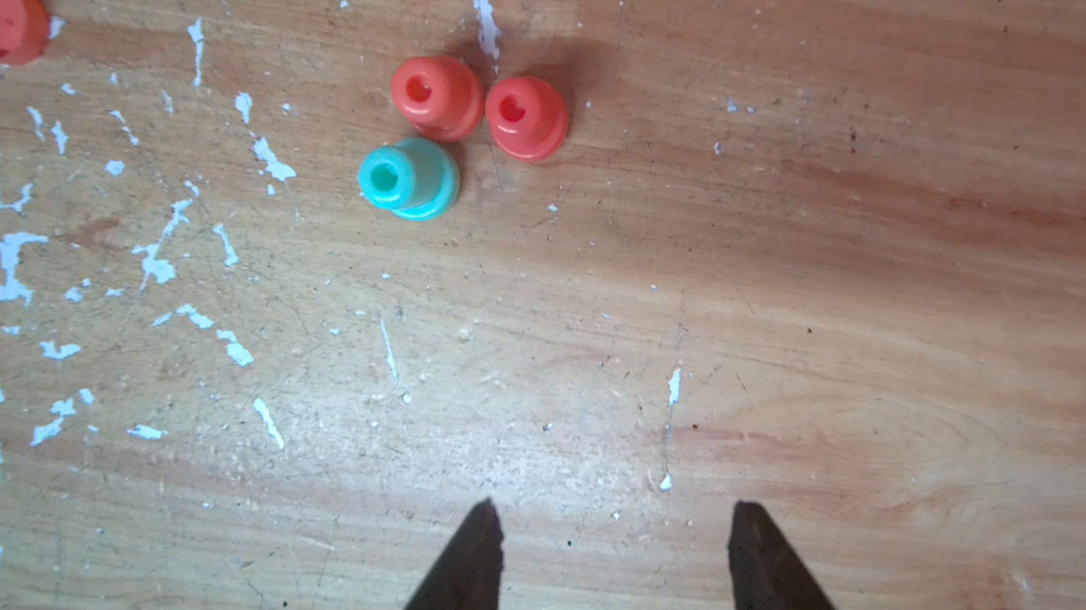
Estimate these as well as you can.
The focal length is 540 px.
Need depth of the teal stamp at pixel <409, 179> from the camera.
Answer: approximately 16.0 cm
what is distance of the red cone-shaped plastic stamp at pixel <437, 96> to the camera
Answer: approximately 15.7 cm
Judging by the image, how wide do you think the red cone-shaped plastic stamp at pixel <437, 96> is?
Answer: approximately 2.9 cm
